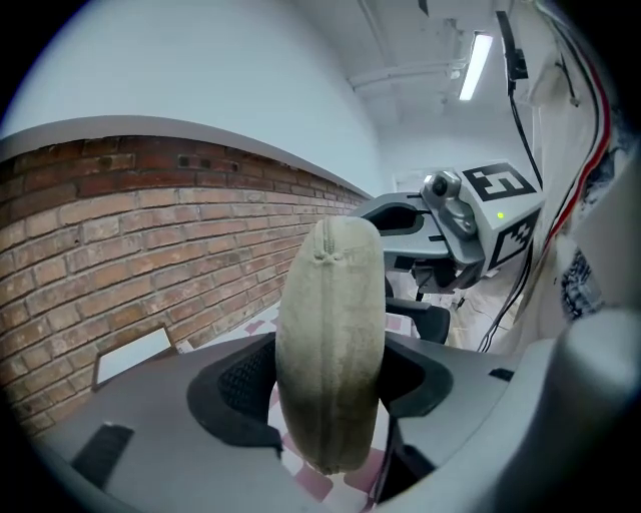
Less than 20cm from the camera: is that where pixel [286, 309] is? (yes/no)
Yes
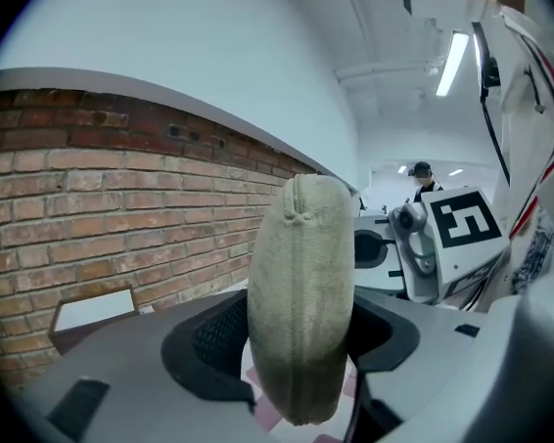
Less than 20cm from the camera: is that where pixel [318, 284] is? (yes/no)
Yes
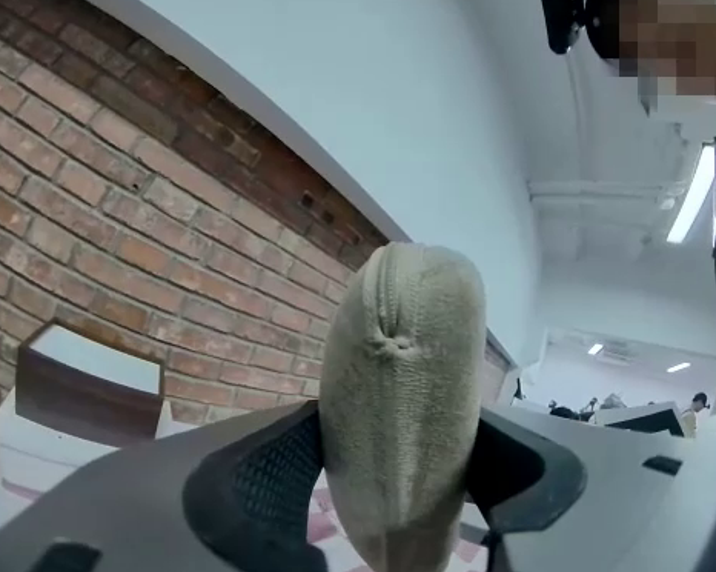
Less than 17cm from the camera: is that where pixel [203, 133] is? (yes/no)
No
